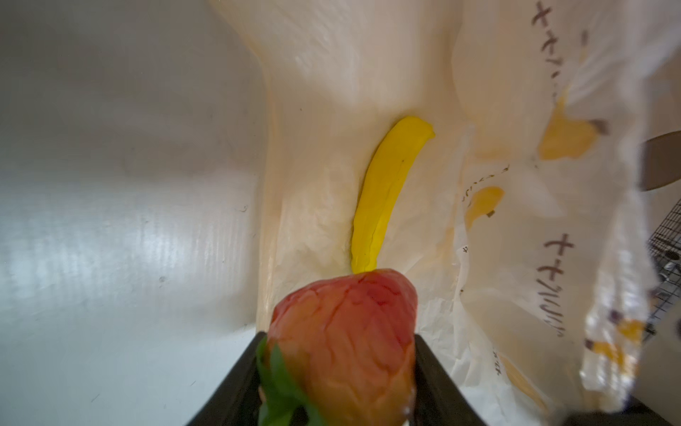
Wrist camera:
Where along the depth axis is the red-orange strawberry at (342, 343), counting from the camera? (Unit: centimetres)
About 7.0 centimetres
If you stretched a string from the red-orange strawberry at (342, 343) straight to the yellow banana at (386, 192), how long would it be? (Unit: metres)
About 0.162 metres
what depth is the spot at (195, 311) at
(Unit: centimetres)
About 14.7 centimetres
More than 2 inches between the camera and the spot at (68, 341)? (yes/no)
Yes
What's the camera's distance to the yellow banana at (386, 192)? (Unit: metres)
About 0.217 metres
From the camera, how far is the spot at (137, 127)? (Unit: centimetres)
About 9.2 centimetres
